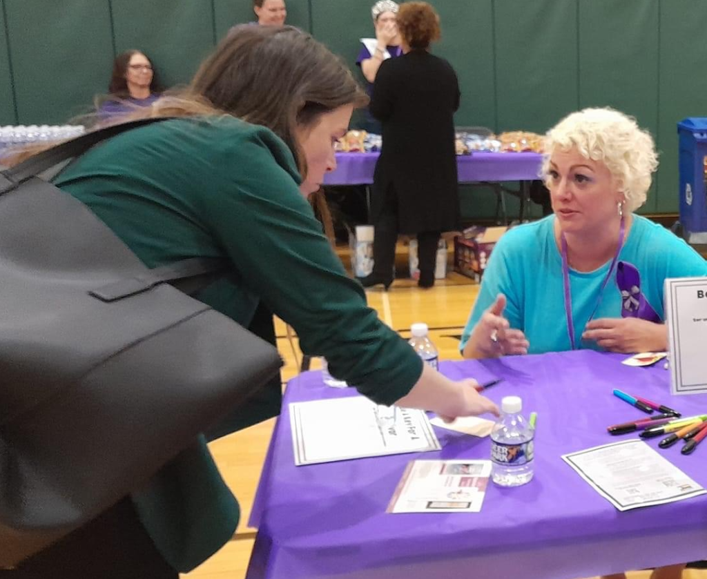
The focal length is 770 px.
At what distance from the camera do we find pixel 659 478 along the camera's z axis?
46.0 inches

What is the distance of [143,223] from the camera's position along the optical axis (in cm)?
97

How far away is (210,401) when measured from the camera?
811 millimetres

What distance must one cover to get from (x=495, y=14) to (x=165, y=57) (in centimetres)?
288

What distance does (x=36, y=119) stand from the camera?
21.4 feet

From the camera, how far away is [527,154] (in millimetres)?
5297

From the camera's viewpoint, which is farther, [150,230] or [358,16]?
[358,16]

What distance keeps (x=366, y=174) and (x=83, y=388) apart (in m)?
4.55

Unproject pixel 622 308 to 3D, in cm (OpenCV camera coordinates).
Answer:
(66, 5, 188)

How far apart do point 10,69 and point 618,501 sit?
658 cm

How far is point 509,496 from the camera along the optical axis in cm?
113

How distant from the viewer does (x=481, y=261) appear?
5254mm

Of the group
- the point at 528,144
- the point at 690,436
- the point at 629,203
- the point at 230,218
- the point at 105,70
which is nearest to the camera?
the point at 230,218

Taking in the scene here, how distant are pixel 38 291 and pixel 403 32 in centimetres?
423

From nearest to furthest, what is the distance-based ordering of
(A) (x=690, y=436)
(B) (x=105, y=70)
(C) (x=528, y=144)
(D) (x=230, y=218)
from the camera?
(D) (x=230, y=218), (A) (x=690, y=436), (C) (x=528, y=144), (B) (x=105, y=70)

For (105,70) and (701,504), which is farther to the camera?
(105,70)

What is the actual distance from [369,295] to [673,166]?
150 inches

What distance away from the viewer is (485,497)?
3.71 feet

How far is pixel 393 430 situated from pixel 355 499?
0.26 m

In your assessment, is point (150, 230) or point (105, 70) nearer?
point (150, 230)

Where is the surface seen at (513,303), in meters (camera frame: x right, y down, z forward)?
(0.41, 0.04, 1.96)

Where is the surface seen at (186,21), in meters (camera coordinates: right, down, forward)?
(-1.42, -2.28, 6.51)

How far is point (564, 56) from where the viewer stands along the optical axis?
689 centimetres
